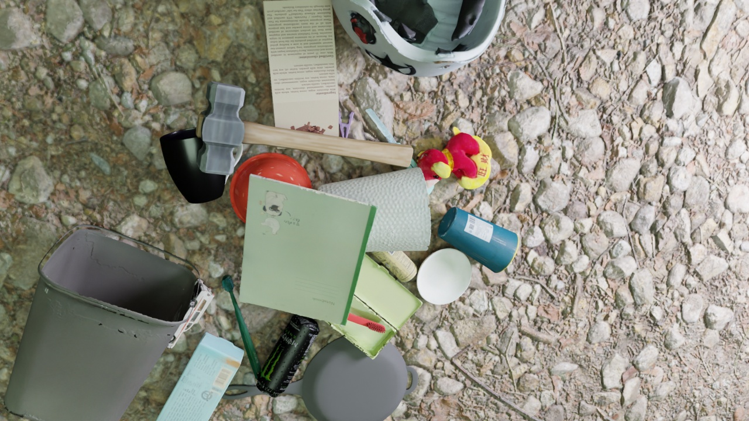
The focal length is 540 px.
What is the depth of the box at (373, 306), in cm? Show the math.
Edge pixels: (394, 277), (346, 338)
Actual span parallel to the image plane ≈ 13.3 cm
Span in pixels = √((394 − 346)² + (338 − 277)²) = 78 px
Depth = focal length × actual span ÷ span in pixels = 540 × 13.3 ÷ 78 = 92.1 cm
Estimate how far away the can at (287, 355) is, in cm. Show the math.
Edge pixels: (309, 318), (265, 393)
Actual span parallel to the image plane ≈ 14.5 cm
Span in pixels = √((309 − 265)² + (393 − 318)²) = 87 px
Depth = focal length × actual span ÷ span in pixels = 540 × 14.5 ÷ 87 = 90.0 cm
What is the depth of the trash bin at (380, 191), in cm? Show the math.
Edge pixels: (317, 189), (428, 189)
Actual span parallel to the image plane ≈ 17.3 cm
Span in pixels = 428 − 317 = 111 px
Depth = focal length × actual span ÷ span in pixels = 540 × 17.3 ÷ 111 = 84.2 cm
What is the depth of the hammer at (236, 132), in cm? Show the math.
Edge pixels: (203, 147), (412, 149)
Actual span parallel to the image plane ≈ 30.4 cm
Span in pixels = √((412 − 203)² + (149 − 147)²) = 209 px
Depth = focal length × actual span ÷ span in pixels = 540 × 30.4 ÷ 209 = 78.5 cm
